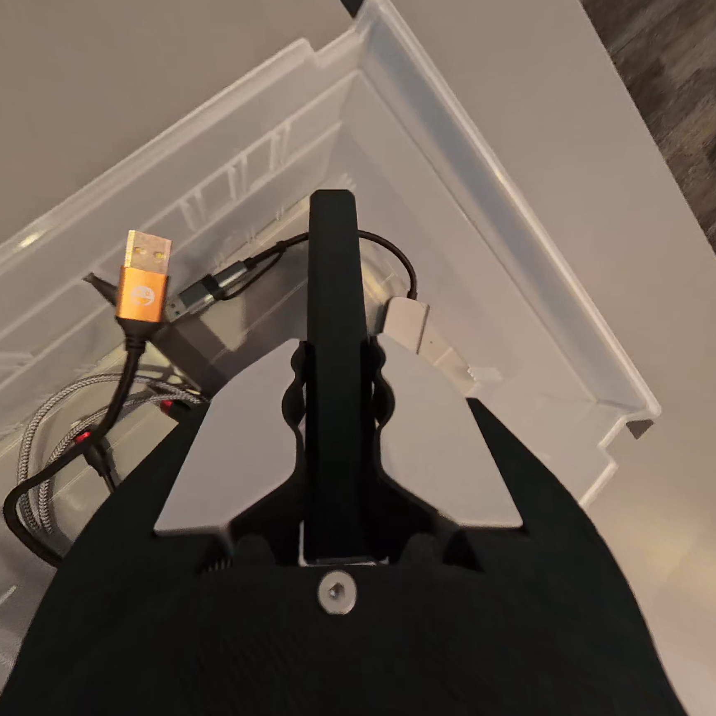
**Pick the farther one: the long black hub at column 334, row 264 or the grey table at column 117, row 70.**
The grey table

**Pick the farther one: the grey plug at column 203, row 294 or the orange USB plug at column 143, row 290.**
The grey plug

**Pick the farther one: the point at column 37, row 360 or the white plug at column 407, row 322.**
The white plug at column 407, row 322

**Pick the farther one: the dark grey block at column 199, row 346 or the point at column 374, row 535.**
The dark grey block at column 199, row 346

**Pick the farther one: the point at column 65, row 242 or the point at column 513, row 205.**
The point at column 513, row 205

**Pick the farther one: the point at column 714, row 305 or the point at column 383, row 233.**
The point at column 714, row 305

**What's the distance from my viewpoint to the point at column 504, row 306?**
212 mm

**Judging from the image, how far is the point at column 37, row 360 from the grey plug at column 203, row 294?**
79 mm

